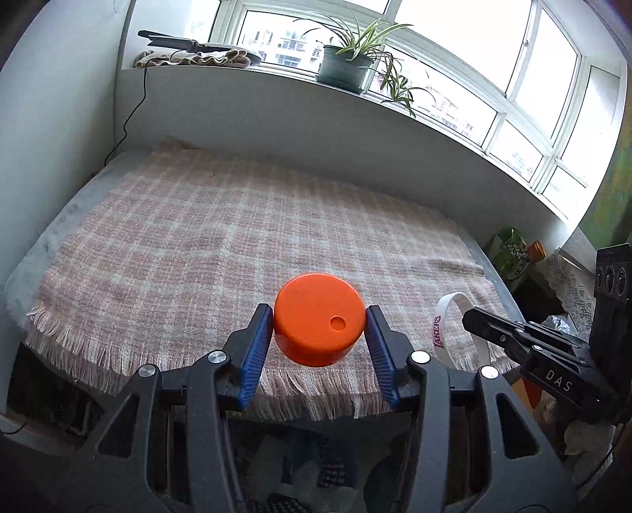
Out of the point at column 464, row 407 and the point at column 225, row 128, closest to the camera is the point at column 464, row 407.
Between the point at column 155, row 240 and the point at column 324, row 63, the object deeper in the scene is the point at column 324, row 63.
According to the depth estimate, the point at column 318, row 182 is forty-five centimetres from the camera.
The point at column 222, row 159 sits forty-two centimetres from the camera.
